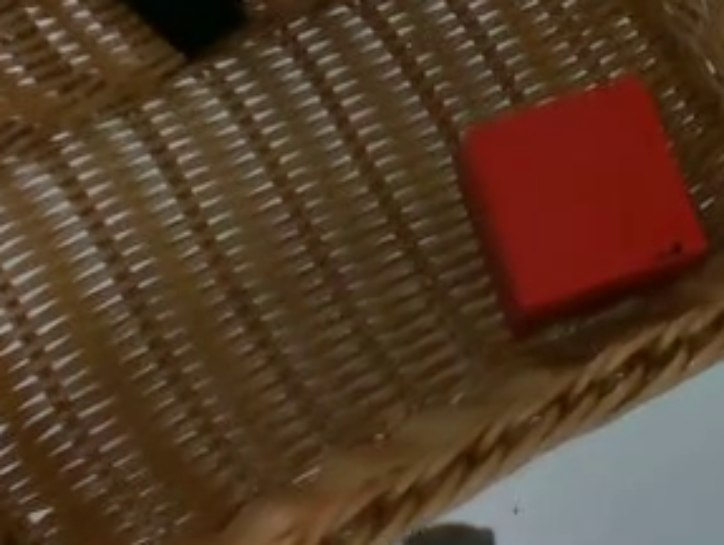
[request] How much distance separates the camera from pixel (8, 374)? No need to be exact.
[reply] 49 cm.
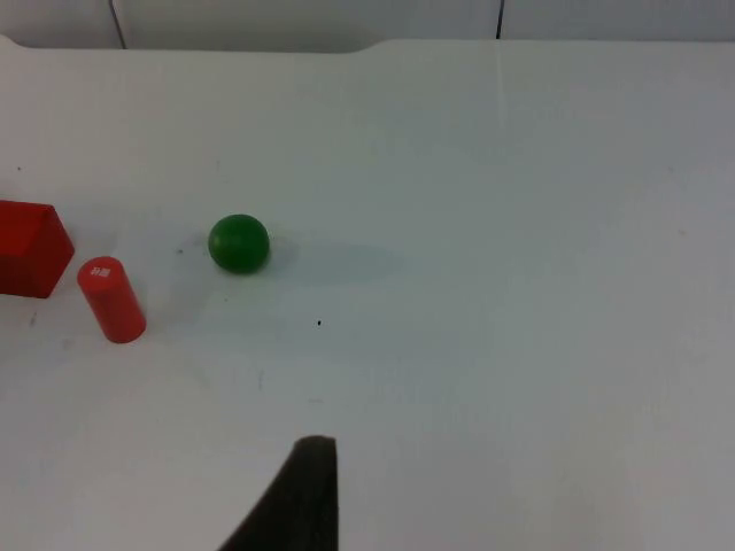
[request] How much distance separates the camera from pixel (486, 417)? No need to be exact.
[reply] 44 cm.
